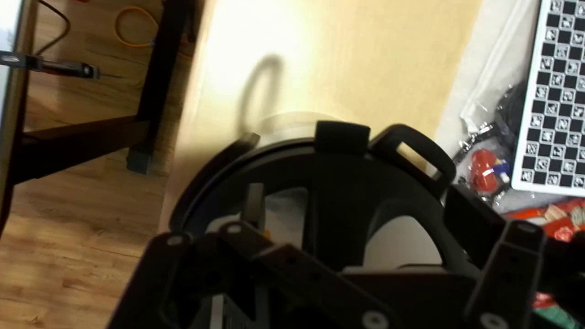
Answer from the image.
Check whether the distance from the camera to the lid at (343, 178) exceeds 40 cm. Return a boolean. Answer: false
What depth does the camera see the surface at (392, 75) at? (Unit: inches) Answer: I'd say 19.6 in.
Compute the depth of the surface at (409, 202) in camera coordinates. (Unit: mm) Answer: I'd estimate 254 mm.
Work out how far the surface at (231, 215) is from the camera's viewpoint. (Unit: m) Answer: It's roughly 0.276 m from the lens.
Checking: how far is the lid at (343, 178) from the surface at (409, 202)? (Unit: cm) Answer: Estimated: 5.3 cm.
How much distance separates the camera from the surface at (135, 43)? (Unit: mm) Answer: Around 1232 mm.
